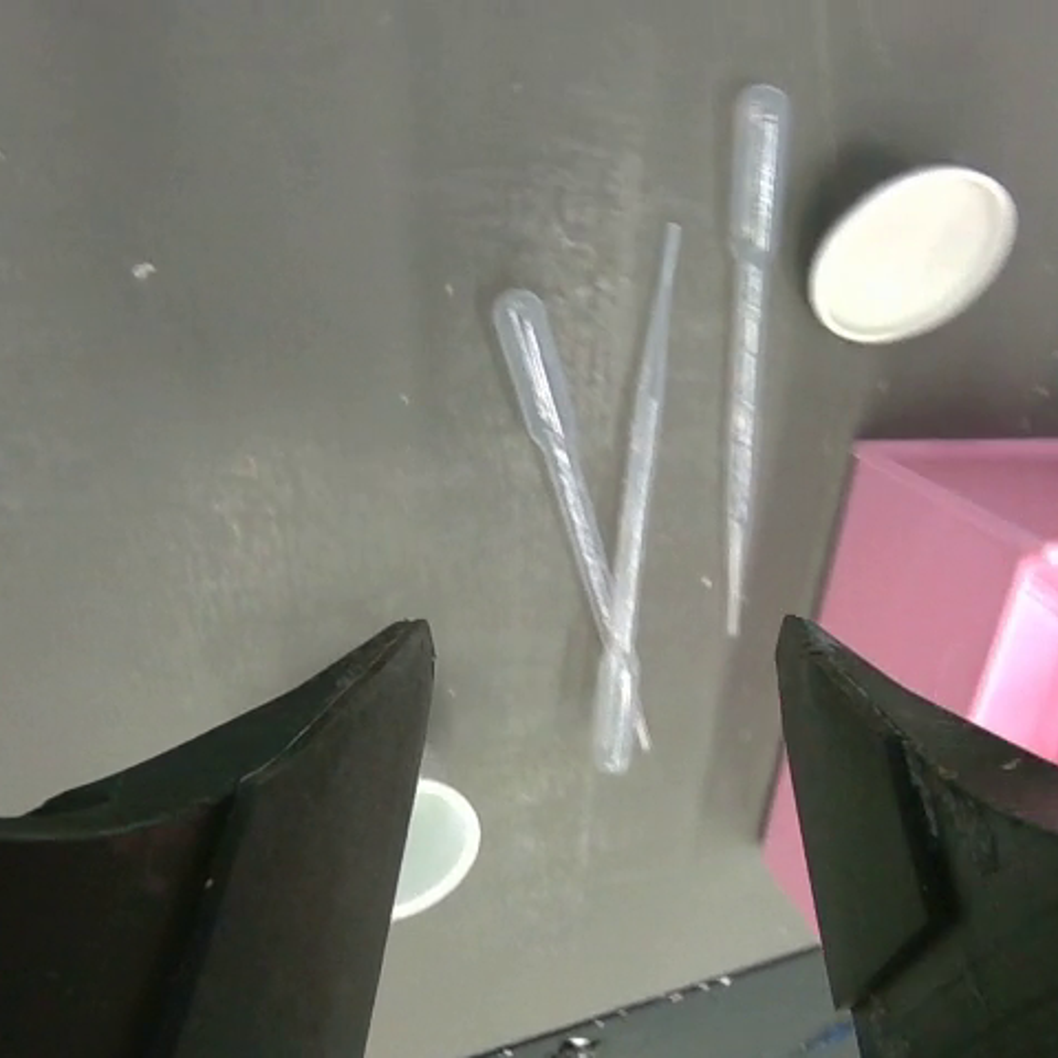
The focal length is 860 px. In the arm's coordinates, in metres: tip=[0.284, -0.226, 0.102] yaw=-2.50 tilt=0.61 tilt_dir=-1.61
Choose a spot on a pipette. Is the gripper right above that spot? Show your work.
Pipette: at (763, 109)
Going straight down, the gripper lands at: (470, 485)
Gap right in the image ≈ 0.077 m
Gap up in the image ≈ 0.088 m
Image right, in the arm's axes = (cos(yaw), sin(yaw)) = (cos(-2.50), sin(-2.50)) = (-0.801, -0.598)
Image up, in the arm's axes = (-sin(yaw), cos(yaw)) = (0.598, -0.801)
Move = gap right × image right + gap up × image up = 0.077 × (-0.801, -0.598) + 0.088 × (0.598, -0.801) = (-0.009, -0.117) m
New position = tip + move = (0.284, -0.226) + (-0.009, -0.117) = (0.275, -0.343) m
Length of the move = √((-0.009)² + (-0.117)²) = 0.117 m
Lined up (within 0.02 m)? 0.117 ≥ 0.02, so no
